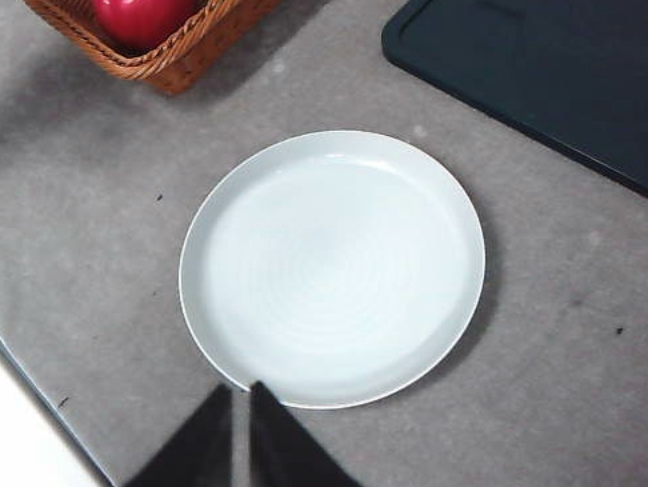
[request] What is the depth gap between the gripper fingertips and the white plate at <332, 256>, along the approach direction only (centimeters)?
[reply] ~25.1 centimetres.
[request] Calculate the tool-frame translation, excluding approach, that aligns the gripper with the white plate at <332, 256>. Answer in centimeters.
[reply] Right: 5.9 centimetres, down: 6.5 centimetres.
